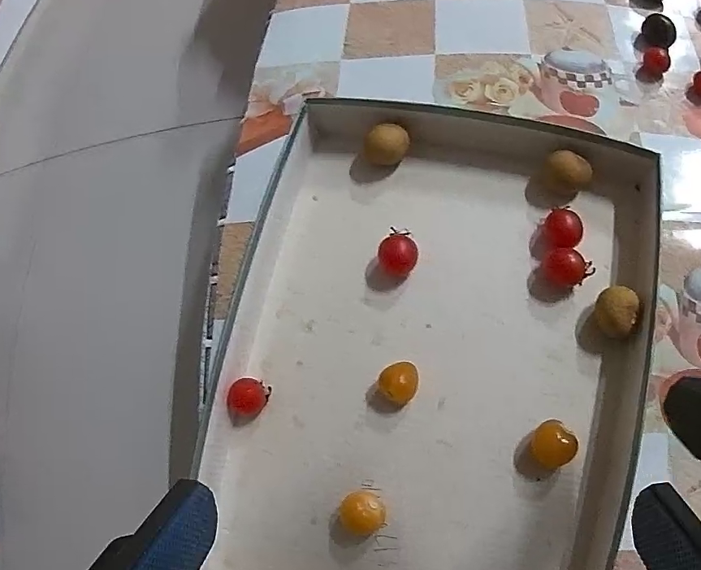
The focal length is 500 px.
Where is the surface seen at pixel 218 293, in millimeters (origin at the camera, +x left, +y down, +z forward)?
(82, 4, 306)

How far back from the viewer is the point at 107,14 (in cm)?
134.3

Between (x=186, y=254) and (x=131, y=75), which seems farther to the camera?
(x=131, y=75)

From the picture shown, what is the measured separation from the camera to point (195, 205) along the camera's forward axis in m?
1.032

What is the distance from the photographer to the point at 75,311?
3.401 ft

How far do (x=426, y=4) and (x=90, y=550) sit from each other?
113.6 centimetres

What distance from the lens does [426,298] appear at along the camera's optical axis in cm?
27.0

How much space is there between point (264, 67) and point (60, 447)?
3.249 ft

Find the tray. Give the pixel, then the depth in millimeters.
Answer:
[649,241], 233 millimeters

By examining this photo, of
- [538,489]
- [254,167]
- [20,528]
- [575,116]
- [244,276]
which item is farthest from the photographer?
[20,528]

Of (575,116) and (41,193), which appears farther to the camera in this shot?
(41,193)

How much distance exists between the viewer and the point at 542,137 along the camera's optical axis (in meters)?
0.263

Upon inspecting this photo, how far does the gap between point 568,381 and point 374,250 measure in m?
0.130

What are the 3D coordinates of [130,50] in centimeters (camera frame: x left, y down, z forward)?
(65.7, -68.9, 125.0)

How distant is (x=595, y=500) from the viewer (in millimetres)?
213

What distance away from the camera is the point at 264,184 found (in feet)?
1.054

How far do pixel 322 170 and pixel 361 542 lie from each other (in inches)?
8.68

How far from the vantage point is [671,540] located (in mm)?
74
